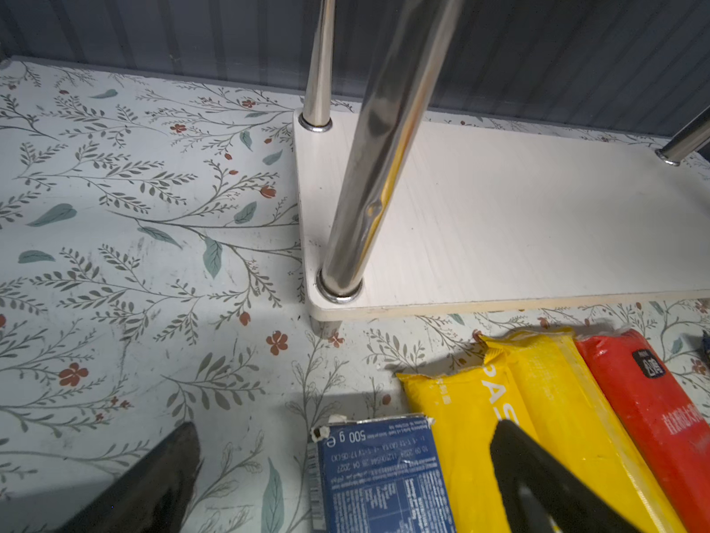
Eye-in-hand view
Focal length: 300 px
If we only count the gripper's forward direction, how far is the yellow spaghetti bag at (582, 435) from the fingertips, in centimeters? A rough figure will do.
7 cm.
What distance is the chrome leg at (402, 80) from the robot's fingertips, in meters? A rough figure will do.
0.10 m.
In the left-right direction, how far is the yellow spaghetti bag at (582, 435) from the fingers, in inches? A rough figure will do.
Right by 6 in.
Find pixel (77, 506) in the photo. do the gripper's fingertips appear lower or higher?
Higher.
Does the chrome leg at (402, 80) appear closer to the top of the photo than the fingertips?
Yes.
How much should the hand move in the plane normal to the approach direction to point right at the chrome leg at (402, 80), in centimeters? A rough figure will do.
Right by 2 cm and up by 9 cm.
